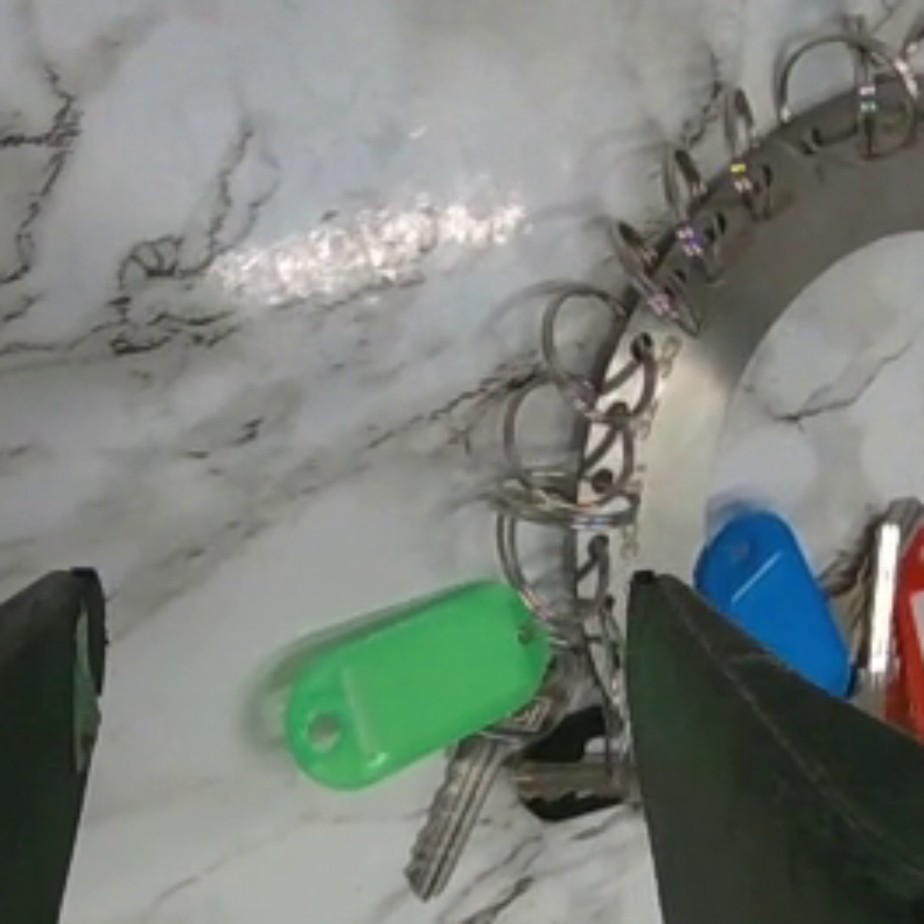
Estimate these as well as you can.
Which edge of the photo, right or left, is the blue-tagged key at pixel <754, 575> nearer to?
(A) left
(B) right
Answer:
(B) right
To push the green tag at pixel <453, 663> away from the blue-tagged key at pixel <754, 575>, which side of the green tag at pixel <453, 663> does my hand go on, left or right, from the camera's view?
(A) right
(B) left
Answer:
(A) right
